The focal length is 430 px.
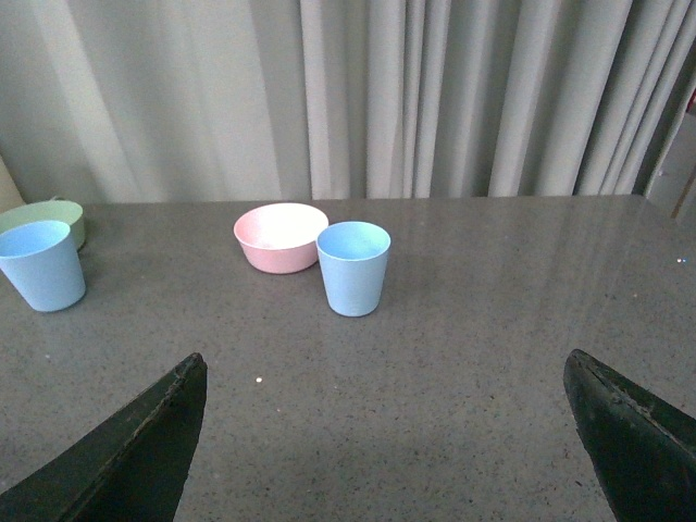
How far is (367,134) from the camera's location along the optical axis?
671mm

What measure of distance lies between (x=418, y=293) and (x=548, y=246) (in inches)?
8.59

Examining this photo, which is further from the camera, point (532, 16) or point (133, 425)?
point (532, 16)

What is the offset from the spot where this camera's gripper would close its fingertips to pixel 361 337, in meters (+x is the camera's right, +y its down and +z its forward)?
(0.006, 0.051, 0.343)

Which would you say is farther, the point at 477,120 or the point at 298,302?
the point at 477,120

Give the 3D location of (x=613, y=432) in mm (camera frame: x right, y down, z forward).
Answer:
(51, 32, 83)

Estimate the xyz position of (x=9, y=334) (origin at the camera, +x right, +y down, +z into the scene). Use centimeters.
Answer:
(-35.7, 7.2, 45.2)

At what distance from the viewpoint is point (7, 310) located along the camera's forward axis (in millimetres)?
485

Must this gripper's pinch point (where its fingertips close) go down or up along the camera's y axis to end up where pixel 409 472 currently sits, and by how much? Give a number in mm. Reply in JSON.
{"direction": "down", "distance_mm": 132}

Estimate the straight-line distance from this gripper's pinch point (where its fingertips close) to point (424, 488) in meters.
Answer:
0.26

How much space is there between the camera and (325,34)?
0.56m

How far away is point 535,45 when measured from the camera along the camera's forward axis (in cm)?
58.2

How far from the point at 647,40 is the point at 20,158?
3.095ft

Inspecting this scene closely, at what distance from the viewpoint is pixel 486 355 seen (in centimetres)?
42.0

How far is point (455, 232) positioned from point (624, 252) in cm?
22.4

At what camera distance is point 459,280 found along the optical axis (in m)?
0.53

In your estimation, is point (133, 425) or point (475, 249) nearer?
point (133, 425)

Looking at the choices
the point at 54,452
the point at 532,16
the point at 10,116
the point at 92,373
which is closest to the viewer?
the point at 54,452

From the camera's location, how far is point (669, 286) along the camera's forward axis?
0.51 metres

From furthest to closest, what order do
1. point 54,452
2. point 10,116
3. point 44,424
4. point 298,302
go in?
point 10,116 > point 298,302 > point 44,424 > point 54,452

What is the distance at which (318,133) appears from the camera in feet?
2.13

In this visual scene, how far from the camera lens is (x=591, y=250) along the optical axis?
0.58m

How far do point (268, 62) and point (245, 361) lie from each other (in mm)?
414

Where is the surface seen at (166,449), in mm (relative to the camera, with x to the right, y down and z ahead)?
(-34, 34, 80)

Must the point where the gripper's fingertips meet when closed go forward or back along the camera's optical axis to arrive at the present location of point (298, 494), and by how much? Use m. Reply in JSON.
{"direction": "forward", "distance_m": 0.208}

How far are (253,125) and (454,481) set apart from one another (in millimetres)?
544

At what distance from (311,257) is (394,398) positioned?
0.724 ft
